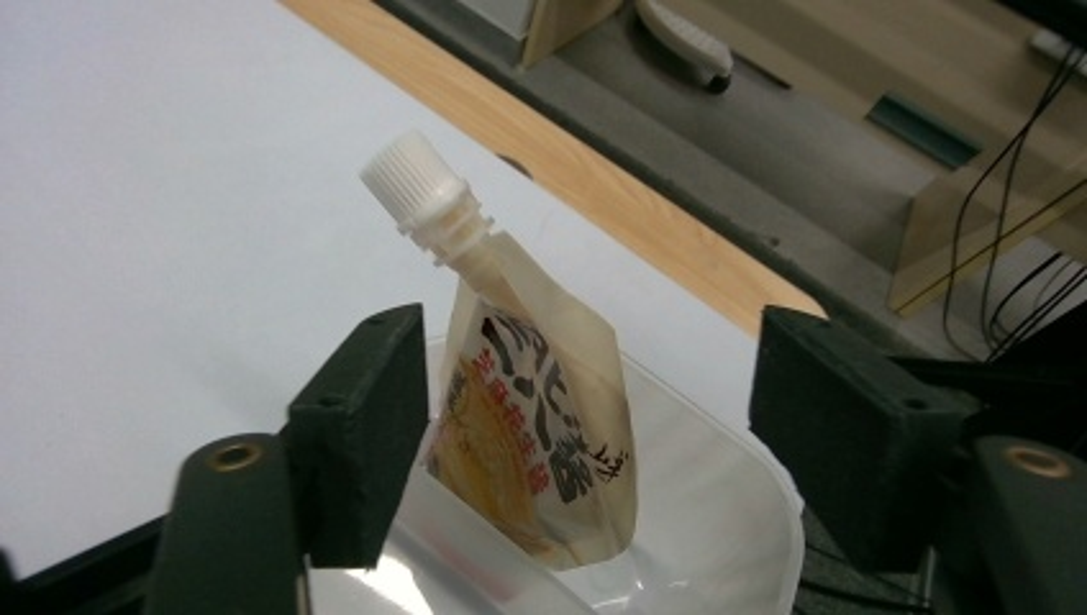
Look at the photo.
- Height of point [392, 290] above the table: 0 millimeters
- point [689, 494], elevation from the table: 54 millimeters
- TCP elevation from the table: 152 millimeters
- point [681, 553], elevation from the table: 24 millimeters
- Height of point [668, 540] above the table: 25 millimeters
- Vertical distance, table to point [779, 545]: 80 millimeters
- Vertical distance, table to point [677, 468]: 60 millimeters
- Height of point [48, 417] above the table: 0 millimeters
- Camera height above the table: 241 millimeters
